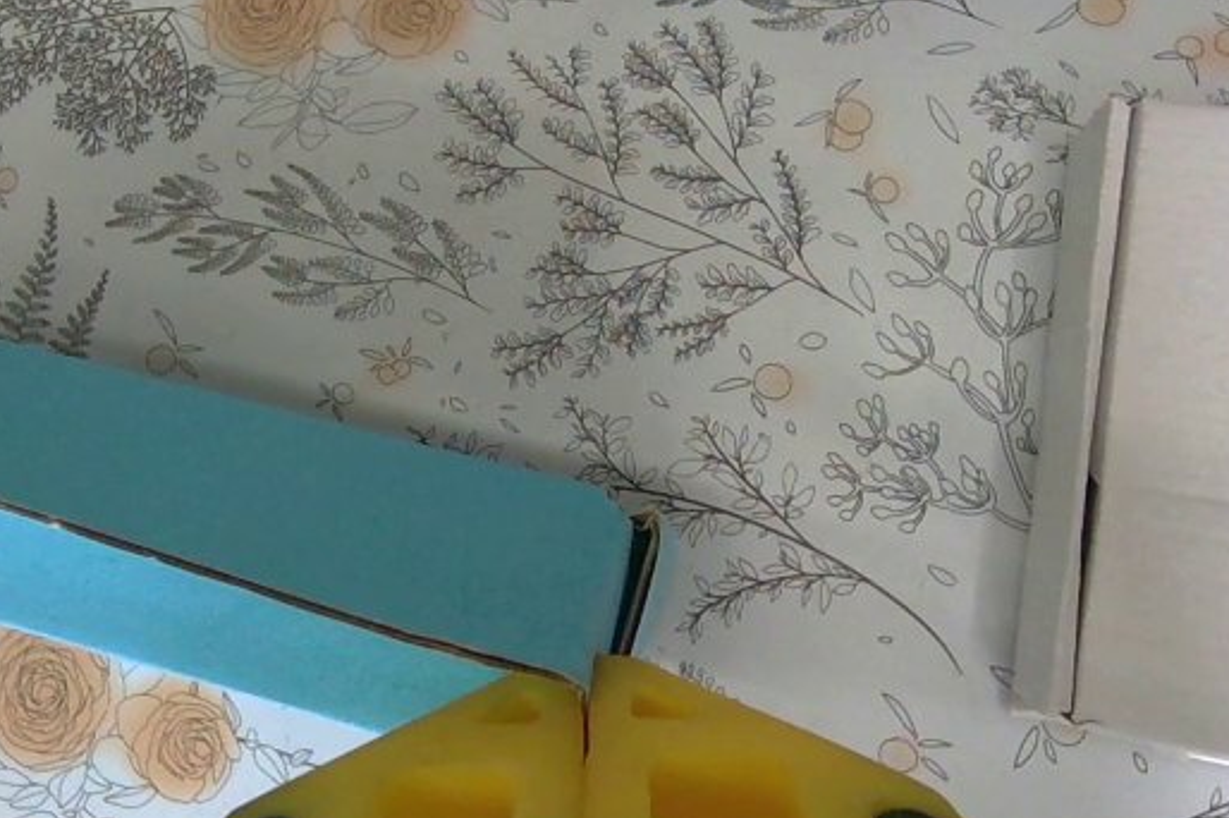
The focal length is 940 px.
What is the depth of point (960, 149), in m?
0.228
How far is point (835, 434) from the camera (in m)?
0.223
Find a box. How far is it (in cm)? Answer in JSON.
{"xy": [1177, 558], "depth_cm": 18.1}
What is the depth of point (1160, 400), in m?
0.185
